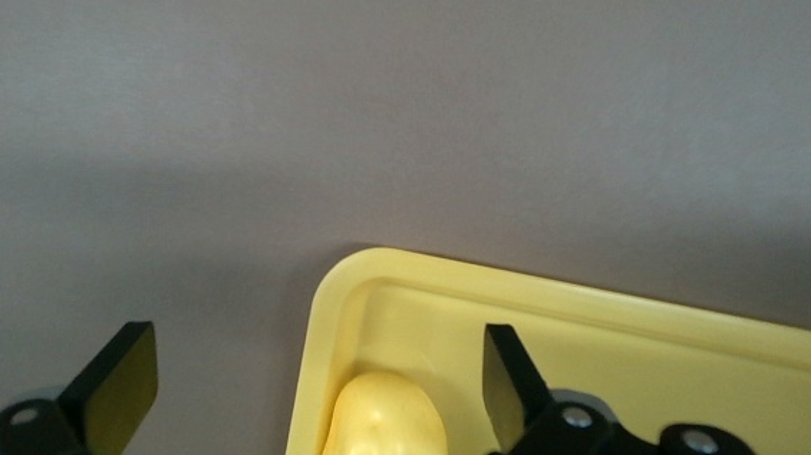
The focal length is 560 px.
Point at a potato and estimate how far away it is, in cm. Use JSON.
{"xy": [383, 434], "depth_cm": 26.4}
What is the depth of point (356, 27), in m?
0.312
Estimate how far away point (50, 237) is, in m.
0.339
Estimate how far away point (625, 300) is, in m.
0.257
